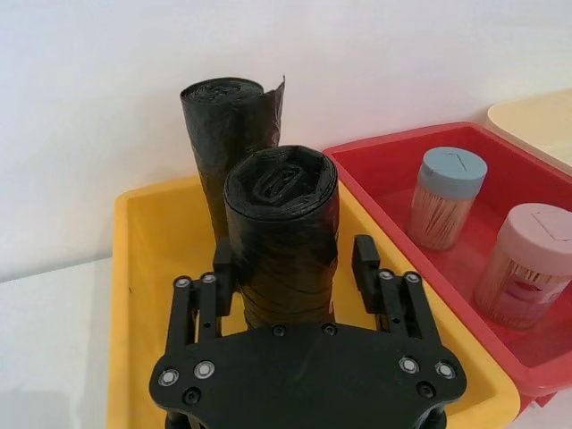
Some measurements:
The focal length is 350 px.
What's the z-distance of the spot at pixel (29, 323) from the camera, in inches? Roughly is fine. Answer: I'd estimate 11 inches.
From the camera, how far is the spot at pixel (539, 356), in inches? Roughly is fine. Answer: I'd estimate 10 inches.
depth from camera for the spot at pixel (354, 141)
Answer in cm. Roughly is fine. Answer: Somewhere near 37 centimetres.
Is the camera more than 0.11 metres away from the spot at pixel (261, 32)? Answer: yes
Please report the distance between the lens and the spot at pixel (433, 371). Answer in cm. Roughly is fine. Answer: 10 centimetres.
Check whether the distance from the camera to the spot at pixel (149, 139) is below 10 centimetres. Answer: no
